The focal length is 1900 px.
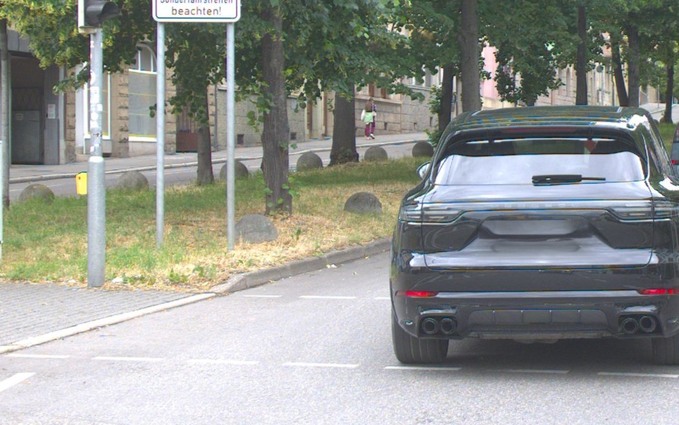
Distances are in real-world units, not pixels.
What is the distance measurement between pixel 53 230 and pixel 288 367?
9.24 metres

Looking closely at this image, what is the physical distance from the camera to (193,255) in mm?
19151

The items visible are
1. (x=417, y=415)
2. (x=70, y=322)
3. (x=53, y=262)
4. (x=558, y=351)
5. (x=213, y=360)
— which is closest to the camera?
(x=417, y=415)

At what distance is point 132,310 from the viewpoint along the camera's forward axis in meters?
15.8

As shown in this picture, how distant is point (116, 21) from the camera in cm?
1727

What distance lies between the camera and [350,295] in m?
17.1

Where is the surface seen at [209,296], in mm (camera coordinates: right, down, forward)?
(-1146, 738, 16923)

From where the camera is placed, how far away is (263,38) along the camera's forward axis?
2183cm

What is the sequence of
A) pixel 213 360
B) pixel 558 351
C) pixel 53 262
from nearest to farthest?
pixel 558 351 < pixel 213 360 < pixel 53 262

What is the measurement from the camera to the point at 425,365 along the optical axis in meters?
11.9

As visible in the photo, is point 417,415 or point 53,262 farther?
point 53,262

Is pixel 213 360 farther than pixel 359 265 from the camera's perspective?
No

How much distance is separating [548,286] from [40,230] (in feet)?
37.8

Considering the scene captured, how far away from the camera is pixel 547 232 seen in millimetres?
11041

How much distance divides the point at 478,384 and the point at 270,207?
42.1 ft

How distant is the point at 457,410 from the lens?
10584 millimetres

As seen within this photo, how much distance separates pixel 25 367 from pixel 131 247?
7159 mm

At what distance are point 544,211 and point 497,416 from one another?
51.6 inches

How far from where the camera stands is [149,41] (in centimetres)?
2118

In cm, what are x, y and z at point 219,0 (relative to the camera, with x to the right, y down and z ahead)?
(-122, -214, 1937)

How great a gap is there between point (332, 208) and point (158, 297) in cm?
774

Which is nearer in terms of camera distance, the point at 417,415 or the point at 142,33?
the point at 417,415

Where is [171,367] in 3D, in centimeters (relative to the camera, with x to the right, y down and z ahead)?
(-112, 102, 1275)
